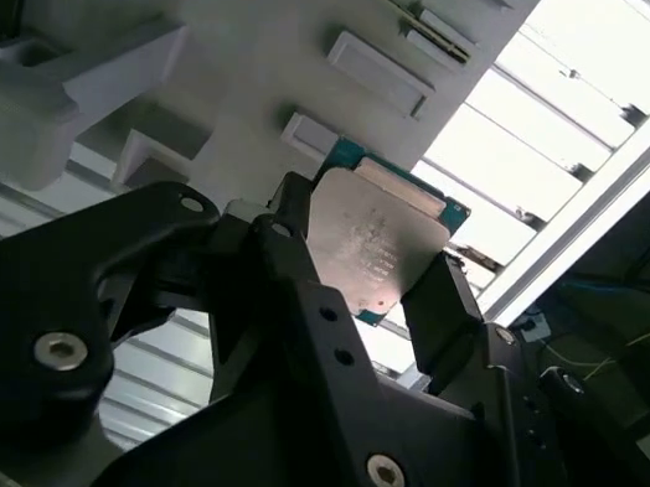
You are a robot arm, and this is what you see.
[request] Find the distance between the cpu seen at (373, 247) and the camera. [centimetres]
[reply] ~15 centimeters.
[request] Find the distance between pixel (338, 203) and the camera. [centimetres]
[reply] ~14 centimeters.
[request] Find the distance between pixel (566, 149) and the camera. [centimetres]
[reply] ~28 centimeters.
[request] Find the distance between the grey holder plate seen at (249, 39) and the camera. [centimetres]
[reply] ~26 centimeters.
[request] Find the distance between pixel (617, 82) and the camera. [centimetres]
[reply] ~26 centimeters.
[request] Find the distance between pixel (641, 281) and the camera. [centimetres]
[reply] ~120 centimeters.
